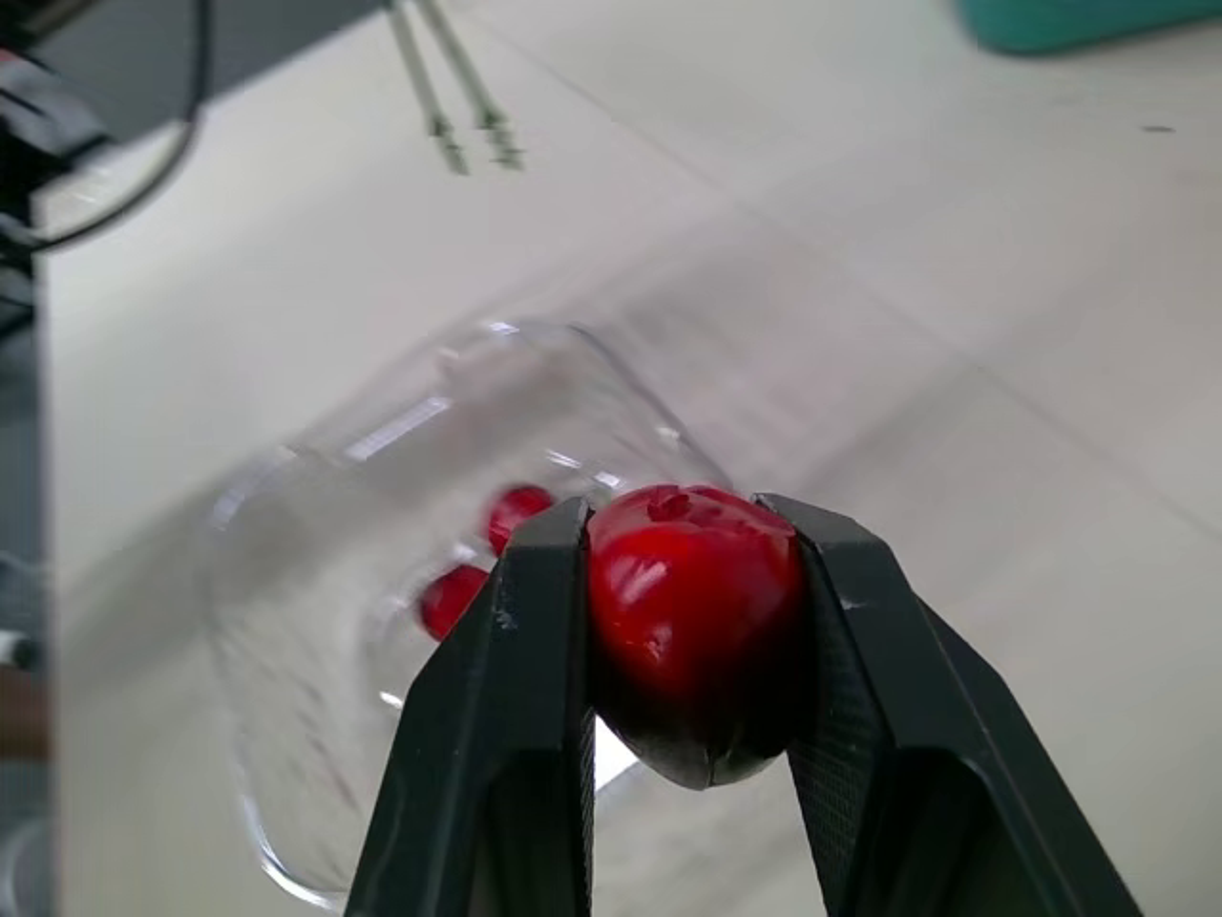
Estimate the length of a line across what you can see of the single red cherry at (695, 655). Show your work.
Physical span ≈ 3.2 cm
Edge pixels: (695, 486), (695, 789)
Span in pixels = 789 - 486 = 303 px
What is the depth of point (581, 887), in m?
0.062
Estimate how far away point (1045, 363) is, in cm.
27.6
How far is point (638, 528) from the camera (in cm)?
7.8
